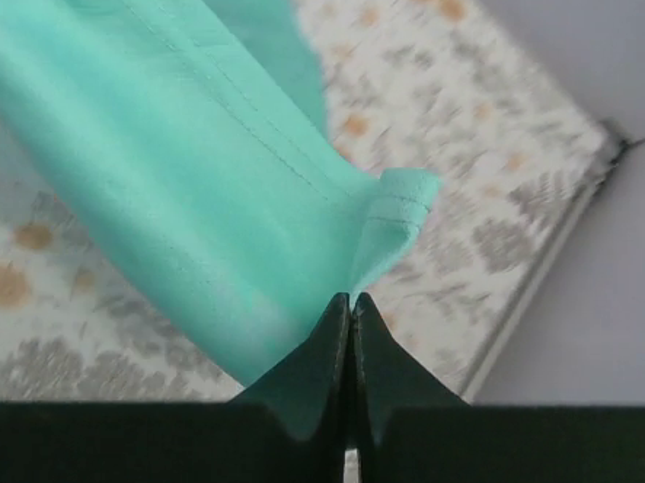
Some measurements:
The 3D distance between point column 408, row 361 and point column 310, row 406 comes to 1.0 inches.
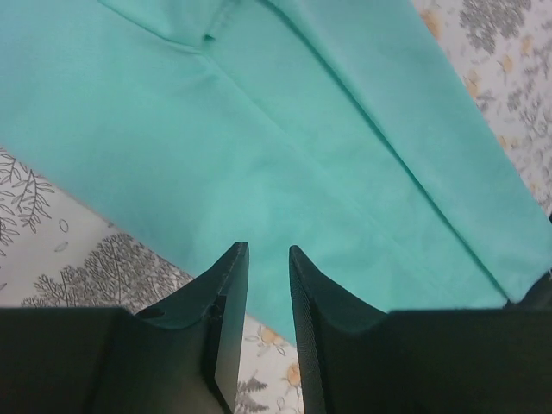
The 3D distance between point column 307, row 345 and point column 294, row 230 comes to 6.3 inches.
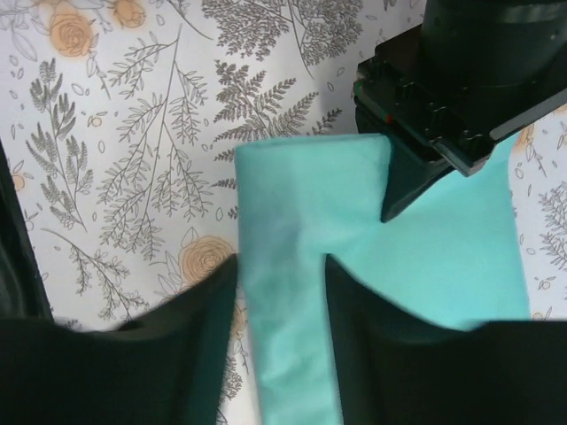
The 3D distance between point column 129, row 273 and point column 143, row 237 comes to 1.1 inches.
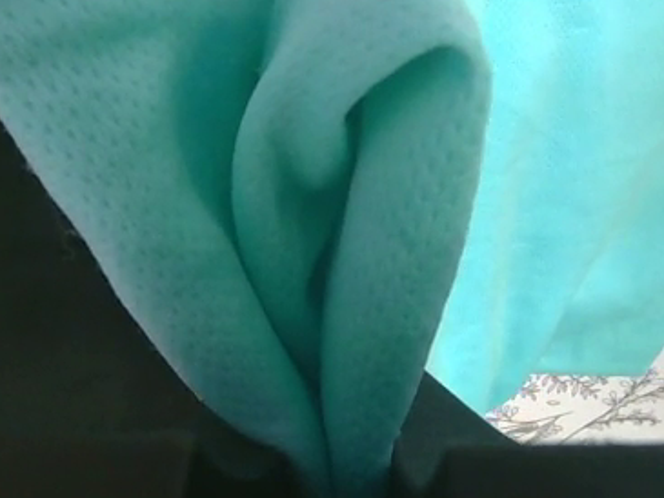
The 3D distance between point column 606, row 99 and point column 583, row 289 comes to 2.8 inches.
